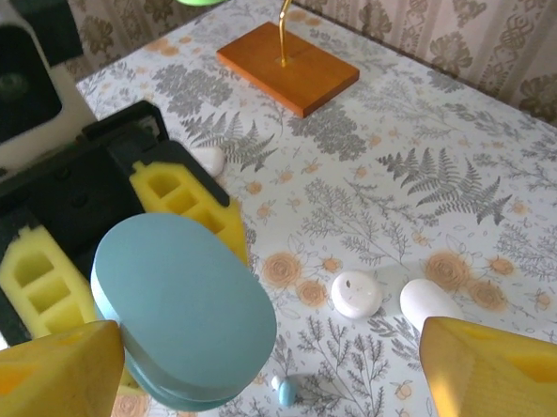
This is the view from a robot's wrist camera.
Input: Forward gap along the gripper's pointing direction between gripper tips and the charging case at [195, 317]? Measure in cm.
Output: Something like 0.9 cm.
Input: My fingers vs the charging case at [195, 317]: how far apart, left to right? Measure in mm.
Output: 21 mm left to line up with the charging case at [195, 317].
